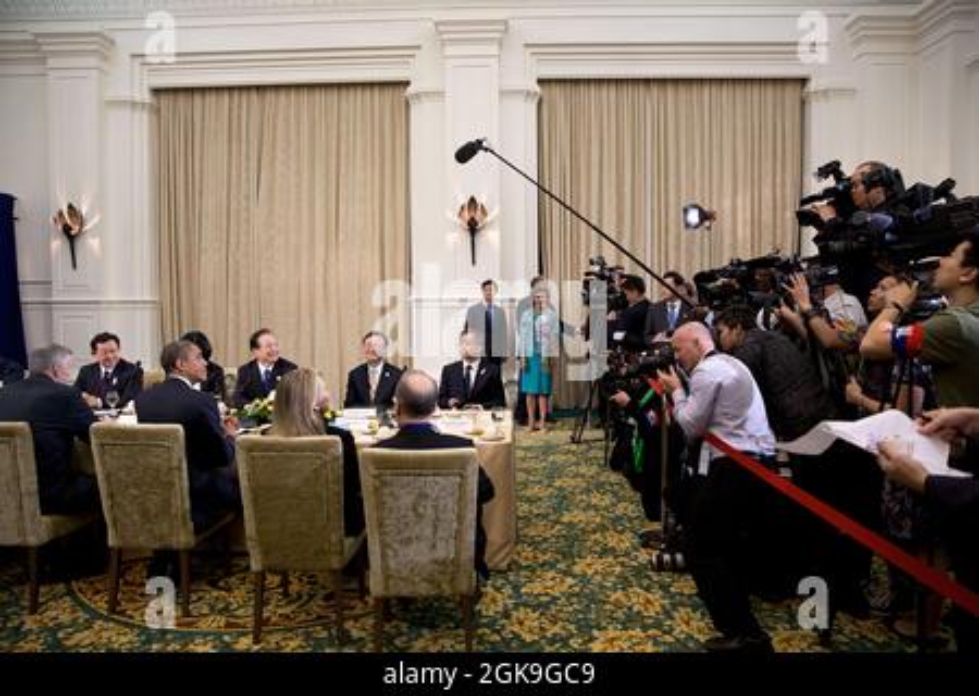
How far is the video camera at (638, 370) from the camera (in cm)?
303.3
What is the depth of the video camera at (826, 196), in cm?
292.4
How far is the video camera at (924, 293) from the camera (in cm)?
221.5
